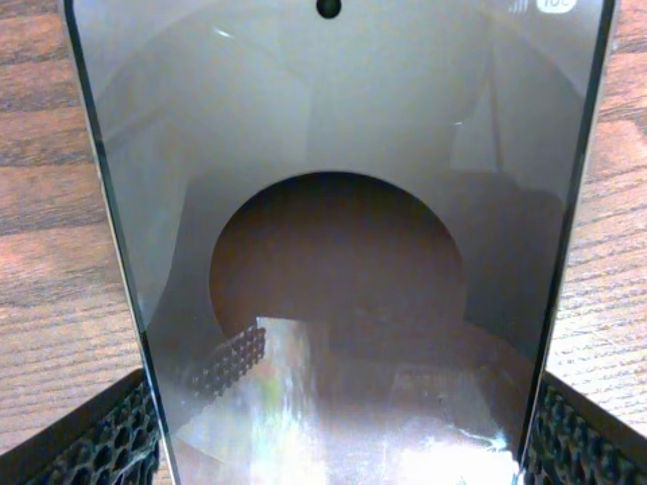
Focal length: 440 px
How far are the tips of the gripper jaws from the phone @ (340, 140)?
Options: 1.5 inches | 2.1 inches | 1.1 inches
Answer:
2.1 inches
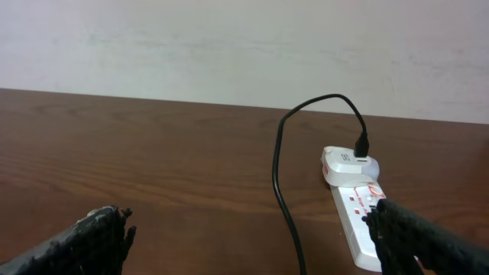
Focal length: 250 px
How far are the tips of the gripper jaws from the white adapter @ (350, 172)?
Options: 10.9 inches | 19.1 inches
Answer:
10.9 inches
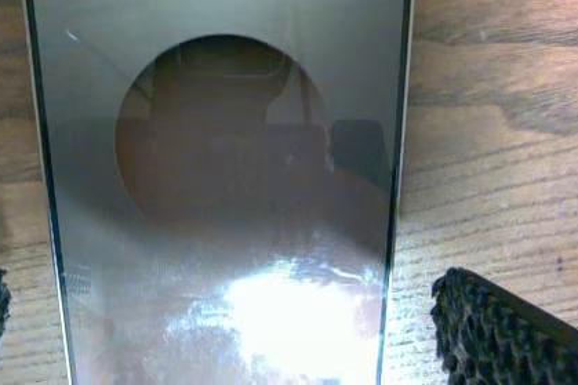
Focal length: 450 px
How far are the tips of the gripper jaws from the phone @ (218, 0)?
Options: 4.7 inches | 2.4 inches
Answer:
2.4 inches
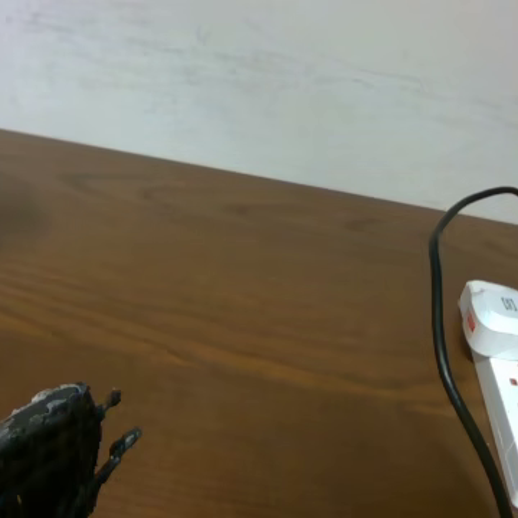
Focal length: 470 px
How far are the tips of the gripper jaws from the white adapter @ (515, 333)?
Options: 17.6 inches | 11.3 inches | 27.4 inches
Answer:
11.3 inches
